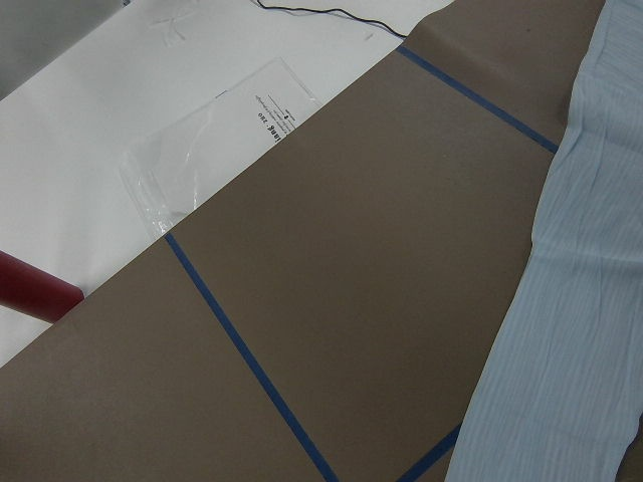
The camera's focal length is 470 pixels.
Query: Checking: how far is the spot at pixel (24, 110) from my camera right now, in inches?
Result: 38.5 inches
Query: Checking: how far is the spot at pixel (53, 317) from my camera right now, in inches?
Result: 27.0 inches
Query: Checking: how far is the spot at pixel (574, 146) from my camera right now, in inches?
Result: 19.9 inches
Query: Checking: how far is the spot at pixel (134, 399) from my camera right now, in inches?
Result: 20.3 inches
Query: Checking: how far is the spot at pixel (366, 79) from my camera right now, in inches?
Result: 24.6 inches
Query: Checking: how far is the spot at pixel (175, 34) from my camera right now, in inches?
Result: 37.5 inches
